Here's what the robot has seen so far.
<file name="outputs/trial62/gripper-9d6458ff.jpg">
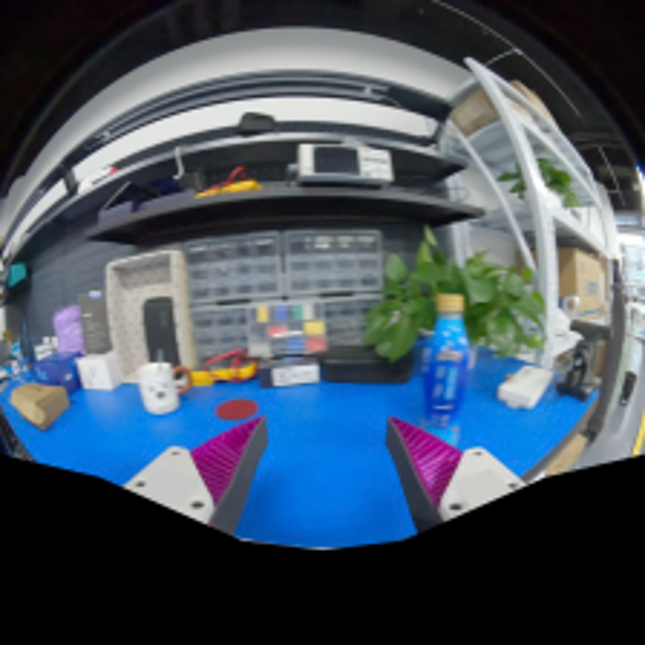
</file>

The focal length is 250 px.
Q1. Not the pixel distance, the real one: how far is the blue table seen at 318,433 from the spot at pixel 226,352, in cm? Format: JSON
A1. {"answer_cm": 40.4}

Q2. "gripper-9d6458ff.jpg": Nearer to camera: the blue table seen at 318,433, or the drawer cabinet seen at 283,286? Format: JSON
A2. {"answer": "blue table"}

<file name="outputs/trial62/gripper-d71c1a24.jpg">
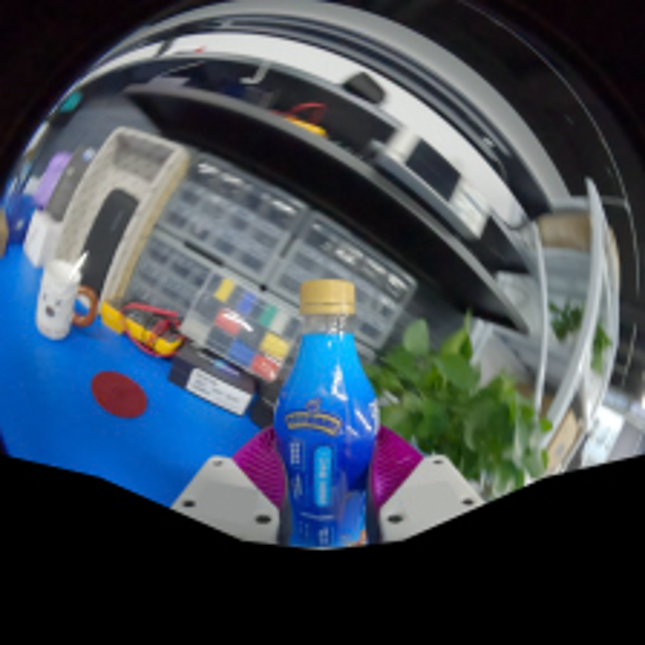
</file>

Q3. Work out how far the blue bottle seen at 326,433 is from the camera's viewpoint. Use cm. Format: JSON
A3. {"answer_cm": 9.7}

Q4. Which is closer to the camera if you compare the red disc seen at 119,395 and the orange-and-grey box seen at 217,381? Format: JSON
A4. {"answer": "red disc"}

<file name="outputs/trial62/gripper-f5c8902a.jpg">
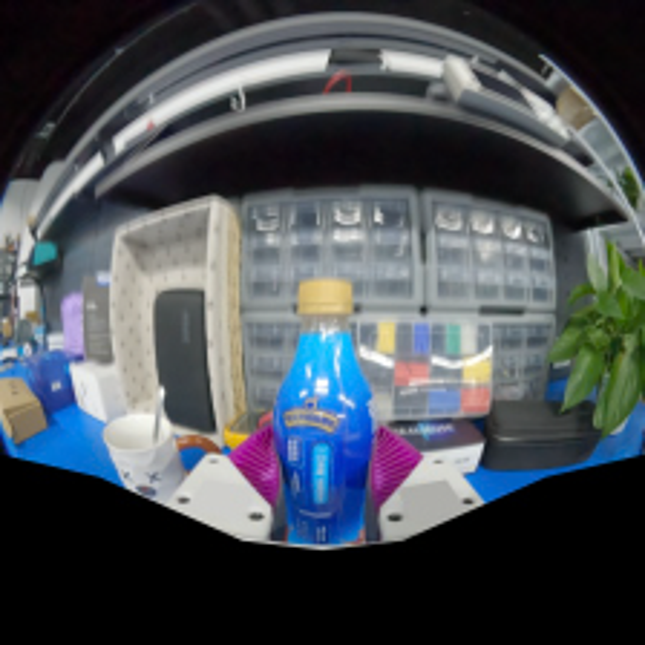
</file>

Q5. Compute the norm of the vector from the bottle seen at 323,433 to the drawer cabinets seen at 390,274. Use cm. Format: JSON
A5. {"answer_cm": 29.6}

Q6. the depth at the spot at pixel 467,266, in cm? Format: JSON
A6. {"answer_cm": 33.2}

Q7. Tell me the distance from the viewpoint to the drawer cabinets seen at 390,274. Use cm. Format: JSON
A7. {"answer_cm": 35.4}

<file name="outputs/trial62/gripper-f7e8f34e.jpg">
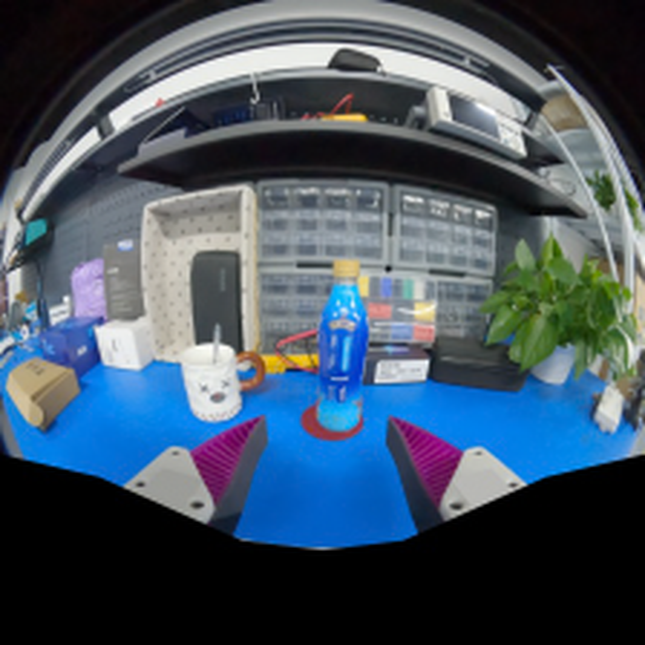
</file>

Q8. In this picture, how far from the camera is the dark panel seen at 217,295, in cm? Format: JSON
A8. {"answer_cm": 44.3}

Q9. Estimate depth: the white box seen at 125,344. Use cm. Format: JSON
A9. {"answer_cm": 40.7}

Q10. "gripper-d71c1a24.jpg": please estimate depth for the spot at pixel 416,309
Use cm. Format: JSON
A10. {"answer_cm": 72.2}

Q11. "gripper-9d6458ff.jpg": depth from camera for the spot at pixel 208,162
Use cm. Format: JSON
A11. {"answer_cm": 62.2}

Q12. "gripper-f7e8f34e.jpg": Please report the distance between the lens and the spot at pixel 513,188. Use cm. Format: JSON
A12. {"answer_cm": 41.5}

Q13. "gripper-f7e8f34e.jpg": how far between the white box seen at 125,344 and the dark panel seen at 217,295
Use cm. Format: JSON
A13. {"answer_cm": 24.6}

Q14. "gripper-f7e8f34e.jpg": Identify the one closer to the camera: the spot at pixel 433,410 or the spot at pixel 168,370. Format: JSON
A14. {"answer": "spot at pixel 433,410"}

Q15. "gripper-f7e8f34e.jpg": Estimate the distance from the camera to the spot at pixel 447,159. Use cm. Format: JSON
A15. {"answer_cm": 38.2}

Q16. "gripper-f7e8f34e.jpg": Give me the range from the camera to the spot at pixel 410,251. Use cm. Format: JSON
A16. {"answer_cm": 50.3}

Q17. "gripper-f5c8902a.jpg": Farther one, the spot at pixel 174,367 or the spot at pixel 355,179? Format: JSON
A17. {"answer": "spot at pixel 355,179"}

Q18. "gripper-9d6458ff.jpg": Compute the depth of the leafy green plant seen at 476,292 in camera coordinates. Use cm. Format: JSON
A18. {"answer_cm": 35.0}

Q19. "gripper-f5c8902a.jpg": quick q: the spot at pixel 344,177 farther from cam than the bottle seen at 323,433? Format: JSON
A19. {"answer": true}

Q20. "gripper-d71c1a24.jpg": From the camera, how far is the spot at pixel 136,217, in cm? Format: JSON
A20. {"answer_cm": 31.5}

